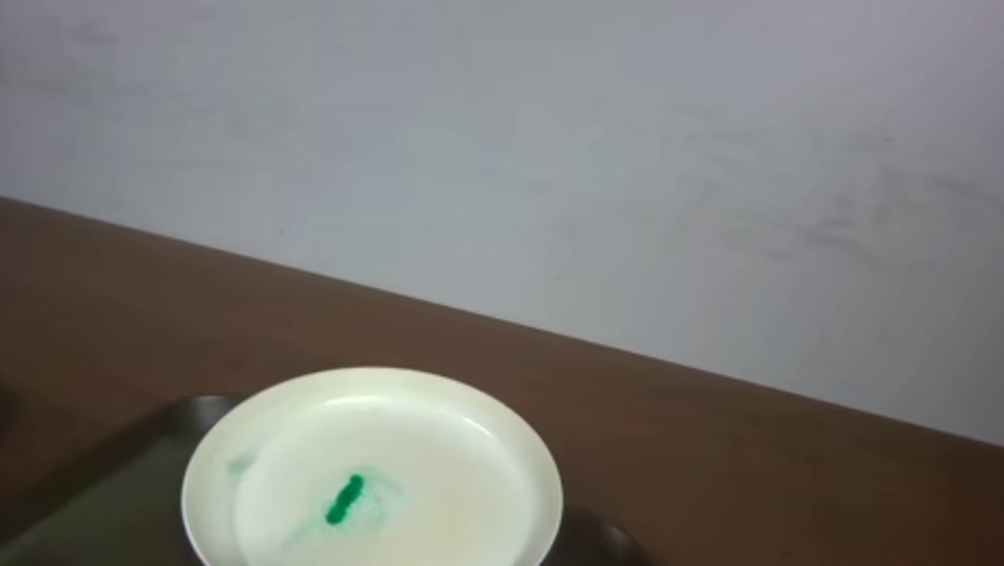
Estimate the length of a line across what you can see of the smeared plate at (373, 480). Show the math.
Real size ≈ 19.4 cm
Edges: (183, 503), (562, 503)
Size in the image = 562 - 183 = 379 px
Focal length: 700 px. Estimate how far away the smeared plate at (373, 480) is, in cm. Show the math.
Depth = focal length × real size / size in the image = 700 × 19.4 / 379 = 35.8 cm
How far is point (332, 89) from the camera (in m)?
0.600
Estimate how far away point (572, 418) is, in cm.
50.3
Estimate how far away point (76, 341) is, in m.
0.490
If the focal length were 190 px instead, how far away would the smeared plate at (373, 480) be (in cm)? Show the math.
Depth = focal length × real size / size in the image = 190 × 19.4 / 379 = 9.7 cm
